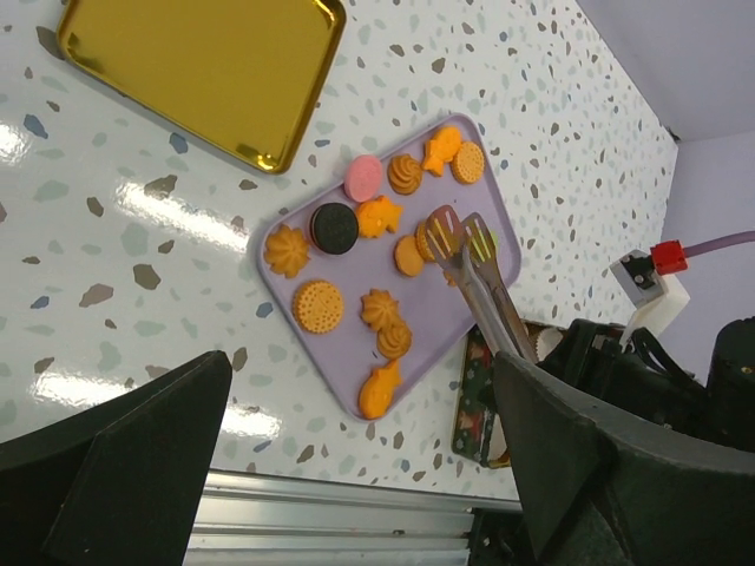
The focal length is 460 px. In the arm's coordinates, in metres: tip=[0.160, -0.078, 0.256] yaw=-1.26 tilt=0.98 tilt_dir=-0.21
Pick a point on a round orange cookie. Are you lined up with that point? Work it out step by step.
Round orange cookie: at (319, 300)
Spot straight below the gripper: (173, 309)
Gap right in the image ≈ 0.117 m
Gap up in the image ≈ 0.004 m
Image right, in the arm's axes = (cos(yaw), sin(yaw)) = (cos(-1.26), sin(-1.26)) = (0.306, -0.952)
Image up, in the arm's axes = (-sin(yaw), cos(yaw)) = (0.952, 0.306)
Move = gap right × image right + gap up × image up = 0.117 × (0.306, -0.952) + 0.004 × (0.952, 0.306) = (0.040, -0.110) m
Target = tip + move = (0.160, -0.078) + (0.040, -0.110) = (0.200, -0.188) m
Distance to move = √(0.040² + (-0.110)²) = 0.117 m
Lined up (within 0.02 m)? 0.117 ≥ 0.02, so no
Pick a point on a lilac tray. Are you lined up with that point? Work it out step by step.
Lilac tray: at (433, 309)
Spot straight below the gripper: (173, 309)
Gap right in the image ≈ 0.266 m
Gap up in the image ≈ -0.012 m
Image right, in the arm's axes = (cos(yaw), sin(yaw)) = (cos(-1.26), sin(-1.26)) = (0.306, -0.952)
Image up, in the arm's axes = (-sin(yaw), cos(yaw)) = (0.952, 0.306)
Move = gap right × image right + gap up × image up = 0.266 × (0.306, -0.952) + (-0.012) × (0.952, 0.306) = (0.070, -0.257) m
Target = tip + move = (0.160, -0.078) + (0.070, -0.257) = (0.230, -0.335) m
Distance to move = √(0.070² + (-0.257)²) = 0.266 m
Lined up (within 0.02 m)? 0.266 ≥ 0.02, so no
